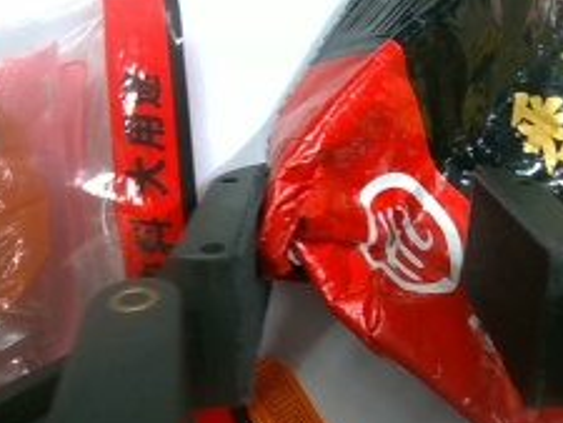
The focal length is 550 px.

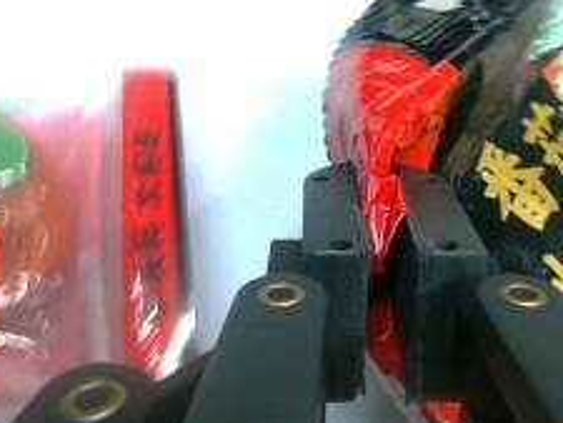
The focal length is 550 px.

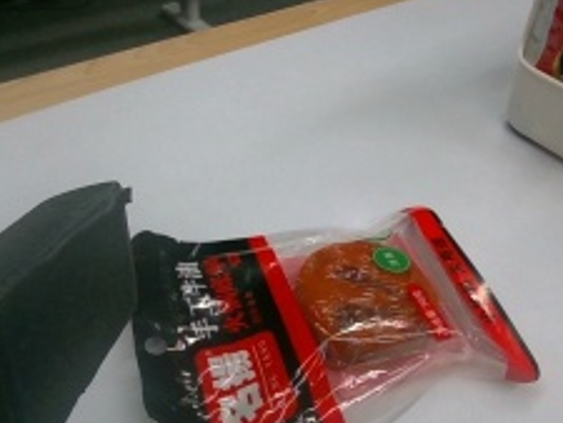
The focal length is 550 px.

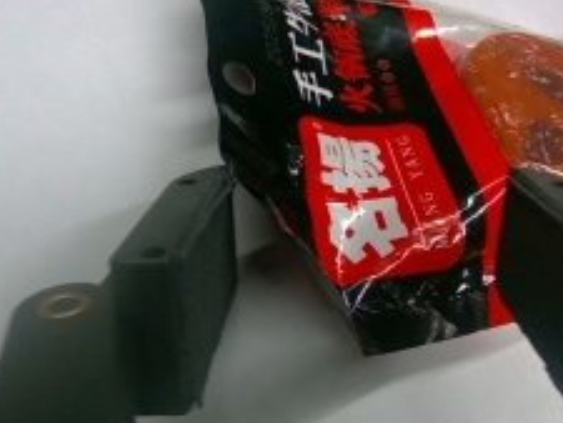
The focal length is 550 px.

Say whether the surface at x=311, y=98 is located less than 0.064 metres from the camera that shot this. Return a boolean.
false
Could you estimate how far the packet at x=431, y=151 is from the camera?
0.122 metres
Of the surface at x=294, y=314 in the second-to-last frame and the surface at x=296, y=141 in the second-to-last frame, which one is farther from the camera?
the surface at x=296, y=141 in the second-to-last frame
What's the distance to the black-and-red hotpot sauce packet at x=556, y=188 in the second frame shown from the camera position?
0.136 metres
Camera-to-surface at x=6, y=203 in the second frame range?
0.117 metres
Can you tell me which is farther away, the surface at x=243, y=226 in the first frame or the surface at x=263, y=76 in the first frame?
the surface at x=263, y=76 in the first frame
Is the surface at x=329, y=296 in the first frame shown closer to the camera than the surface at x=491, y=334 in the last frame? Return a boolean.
true
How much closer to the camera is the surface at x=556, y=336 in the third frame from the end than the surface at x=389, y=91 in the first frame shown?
0.035 metres
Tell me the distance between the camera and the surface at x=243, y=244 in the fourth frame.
0.118 metres
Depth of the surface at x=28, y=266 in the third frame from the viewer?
0.070 metres
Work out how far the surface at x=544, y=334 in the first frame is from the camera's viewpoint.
0.066 metres
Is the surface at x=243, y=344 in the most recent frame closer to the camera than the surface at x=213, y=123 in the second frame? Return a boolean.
true
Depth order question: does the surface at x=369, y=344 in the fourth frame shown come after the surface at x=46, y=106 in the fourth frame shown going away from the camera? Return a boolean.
false
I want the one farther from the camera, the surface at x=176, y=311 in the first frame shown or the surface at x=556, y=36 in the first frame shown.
the surface at x=556, y=36 in the first frame shown
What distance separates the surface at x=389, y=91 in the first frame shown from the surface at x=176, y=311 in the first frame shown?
0.057 metres
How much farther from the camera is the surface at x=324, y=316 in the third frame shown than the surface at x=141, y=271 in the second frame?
0.097 metres
